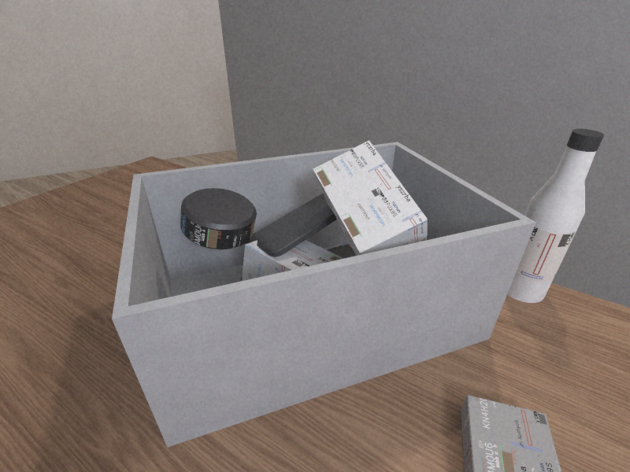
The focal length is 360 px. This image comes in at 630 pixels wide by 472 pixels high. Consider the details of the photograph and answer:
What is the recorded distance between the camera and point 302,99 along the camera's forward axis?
1011 millimetres

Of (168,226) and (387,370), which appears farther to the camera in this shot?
(168,226)

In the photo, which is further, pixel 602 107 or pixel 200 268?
pixel 602 107

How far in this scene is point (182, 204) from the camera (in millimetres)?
399

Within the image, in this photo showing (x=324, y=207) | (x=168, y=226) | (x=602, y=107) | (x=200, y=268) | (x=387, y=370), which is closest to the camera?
(x=387, y=370)

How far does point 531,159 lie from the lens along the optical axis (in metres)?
0.764

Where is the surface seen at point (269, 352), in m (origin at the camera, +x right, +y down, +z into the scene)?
(-0.040, 0.103, 0.315)

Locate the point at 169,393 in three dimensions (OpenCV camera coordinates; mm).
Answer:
(-122, 132, 298)

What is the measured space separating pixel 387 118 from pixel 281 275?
730 millimetres

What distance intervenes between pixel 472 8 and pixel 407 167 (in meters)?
0.425

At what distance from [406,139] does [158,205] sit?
0.645 m

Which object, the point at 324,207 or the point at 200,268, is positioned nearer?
the point at 324,207

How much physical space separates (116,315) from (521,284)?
1.599 feet

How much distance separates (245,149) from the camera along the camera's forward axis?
48.29 inches

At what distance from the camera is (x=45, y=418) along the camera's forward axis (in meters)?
0.357

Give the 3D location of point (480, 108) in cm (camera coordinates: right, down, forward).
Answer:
(36.0, -27.8, 77.3)

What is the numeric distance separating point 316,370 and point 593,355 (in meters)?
0.339

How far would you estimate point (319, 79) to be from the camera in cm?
95.3

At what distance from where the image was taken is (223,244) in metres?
0.395

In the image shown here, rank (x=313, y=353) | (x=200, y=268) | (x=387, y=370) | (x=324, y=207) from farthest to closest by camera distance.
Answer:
(x=200, y=268) > (x=324, y=207) > (x=387, y=370) > (x=313, y=353)

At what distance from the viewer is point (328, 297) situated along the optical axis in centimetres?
30.5

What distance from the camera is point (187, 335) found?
27.2cm

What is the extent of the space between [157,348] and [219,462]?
136mm
